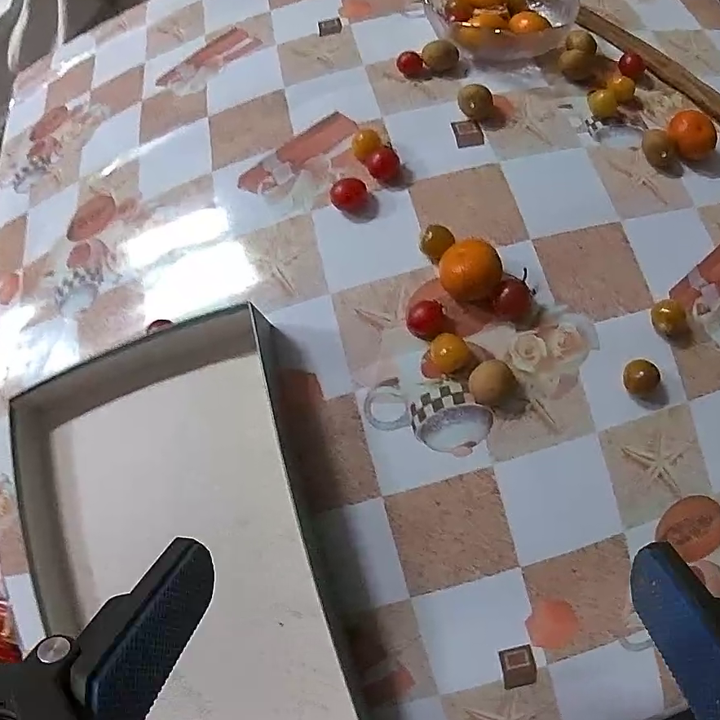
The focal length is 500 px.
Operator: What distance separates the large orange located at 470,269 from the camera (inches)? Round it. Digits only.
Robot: 11
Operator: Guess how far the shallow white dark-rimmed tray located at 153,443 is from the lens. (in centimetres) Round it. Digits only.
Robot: 29
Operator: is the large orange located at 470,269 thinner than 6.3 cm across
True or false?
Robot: True.
